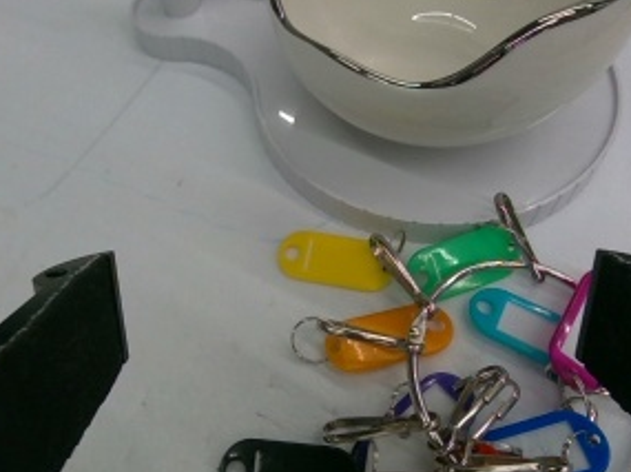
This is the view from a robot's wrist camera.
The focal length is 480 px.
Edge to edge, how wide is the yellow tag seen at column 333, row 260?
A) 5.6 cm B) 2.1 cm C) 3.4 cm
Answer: B)
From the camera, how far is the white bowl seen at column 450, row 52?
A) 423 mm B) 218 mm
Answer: B)
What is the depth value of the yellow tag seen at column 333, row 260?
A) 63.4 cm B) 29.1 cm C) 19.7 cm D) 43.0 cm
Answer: C)
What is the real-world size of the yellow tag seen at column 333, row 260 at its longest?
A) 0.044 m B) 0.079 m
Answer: A)
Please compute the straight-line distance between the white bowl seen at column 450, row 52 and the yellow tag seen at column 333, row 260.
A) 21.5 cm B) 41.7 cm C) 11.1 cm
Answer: C)
